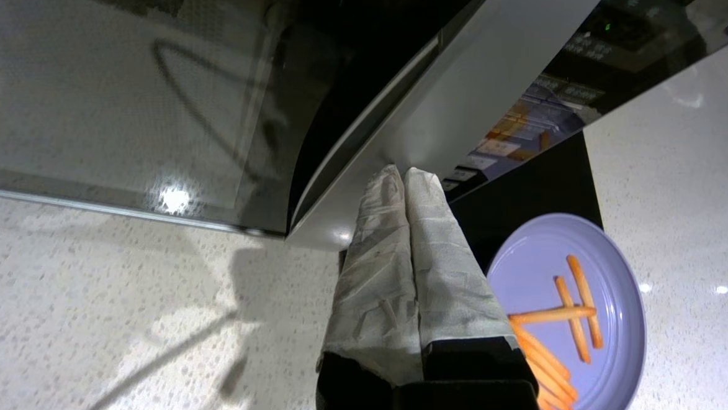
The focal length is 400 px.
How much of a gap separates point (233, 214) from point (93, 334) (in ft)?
0.382

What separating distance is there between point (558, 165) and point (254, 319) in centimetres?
36.1

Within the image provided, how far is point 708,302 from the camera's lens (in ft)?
1.609

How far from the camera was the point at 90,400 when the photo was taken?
0.791 feet

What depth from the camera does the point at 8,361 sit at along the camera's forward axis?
0.767ft

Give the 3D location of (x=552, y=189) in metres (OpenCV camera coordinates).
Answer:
(0.204, -0.016, 0.435)

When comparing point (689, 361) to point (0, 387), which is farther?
point (689, 361)

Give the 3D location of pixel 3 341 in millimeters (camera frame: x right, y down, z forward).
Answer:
(-214, 81, 236)

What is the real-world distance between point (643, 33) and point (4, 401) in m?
0.358

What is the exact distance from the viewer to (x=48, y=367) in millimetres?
239

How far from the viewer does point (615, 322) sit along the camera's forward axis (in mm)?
398

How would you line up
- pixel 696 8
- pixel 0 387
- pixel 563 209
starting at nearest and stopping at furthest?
pixel 696 8
pixel 0 387
pixel 563 209

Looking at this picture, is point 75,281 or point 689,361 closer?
point 75,281

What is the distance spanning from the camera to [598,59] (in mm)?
149

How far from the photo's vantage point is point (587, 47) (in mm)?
142

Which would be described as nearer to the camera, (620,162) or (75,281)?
(75,281)

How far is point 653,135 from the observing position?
1.864ft

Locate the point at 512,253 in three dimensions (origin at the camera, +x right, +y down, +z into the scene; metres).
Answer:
(0.139, 0.045, 0.378)

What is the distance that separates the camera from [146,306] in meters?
0.267

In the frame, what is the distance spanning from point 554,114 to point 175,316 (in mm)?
259

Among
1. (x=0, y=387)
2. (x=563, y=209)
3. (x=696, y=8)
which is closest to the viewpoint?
(x=696, y=8)

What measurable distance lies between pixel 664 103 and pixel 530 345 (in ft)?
1.596

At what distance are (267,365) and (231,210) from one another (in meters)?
0.115
